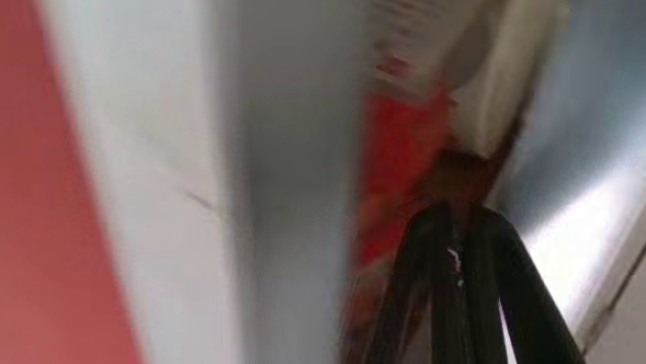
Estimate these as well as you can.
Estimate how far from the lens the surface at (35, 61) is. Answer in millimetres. The surface at (35, 61) sits about 118 mm away.
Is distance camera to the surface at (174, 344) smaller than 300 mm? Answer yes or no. yes
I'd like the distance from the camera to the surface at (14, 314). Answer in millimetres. Somewhere near 177 mm.
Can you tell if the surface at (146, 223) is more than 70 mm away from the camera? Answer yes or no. yes
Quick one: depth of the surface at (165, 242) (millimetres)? It's about 126 mm away.
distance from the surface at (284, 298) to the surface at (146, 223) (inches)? Somewhere around 1 in.
